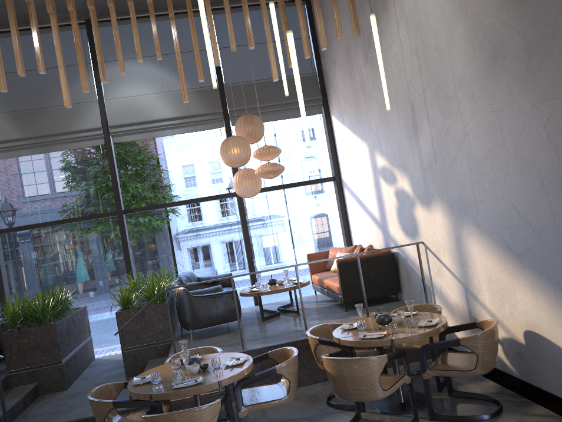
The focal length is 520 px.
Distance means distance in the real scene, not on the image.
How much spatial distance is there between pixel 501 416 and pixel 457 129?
263 centimetres

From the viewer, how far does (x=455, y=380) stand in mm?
5388

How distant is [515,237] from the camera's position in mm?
4446

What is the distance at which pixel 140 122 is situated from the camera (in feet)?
29.5

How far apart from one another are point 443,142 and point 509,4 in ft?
5.44

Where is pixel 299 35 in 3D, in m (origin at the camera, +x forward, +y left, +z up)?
(9.53, -0.34, 3.18)

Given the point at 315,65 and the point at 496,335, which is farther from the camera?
the point at 315,65

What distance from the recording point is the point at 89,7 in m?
6.22

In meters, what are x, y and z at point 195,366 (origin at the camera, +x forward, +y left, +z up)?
(4.52, 0.74, -1.35)

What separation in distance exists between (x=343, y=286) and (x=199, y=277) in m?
2.89

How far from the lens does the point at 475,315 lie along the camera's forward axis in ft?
17.6

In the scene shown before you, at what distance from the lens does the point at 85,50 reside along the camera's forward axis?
8974mm

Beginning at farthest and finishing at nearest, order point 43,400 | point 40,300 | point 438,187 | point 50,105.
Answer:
point 50,105 > point 40,300 > point 43,400 > point 438,187

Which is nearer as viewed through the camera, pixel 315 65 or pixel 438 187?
pixel 438 187

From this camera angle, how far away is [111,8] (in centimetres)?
631

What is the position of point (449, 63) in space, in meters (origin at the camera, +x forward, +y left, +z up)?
(5.06, -1.63, 1.42)

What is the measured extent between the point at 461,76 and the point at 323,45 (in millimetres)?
2284

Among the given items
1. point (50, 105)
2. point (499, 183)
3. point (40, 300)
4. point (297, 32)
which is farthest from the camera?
point (297, 32)

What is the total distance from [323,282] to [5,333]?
4.55 meters

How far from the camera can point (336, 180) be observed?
9.47 meters

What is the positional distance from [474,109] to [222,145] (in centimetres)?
397

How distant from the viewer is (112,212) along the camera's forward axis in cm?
893
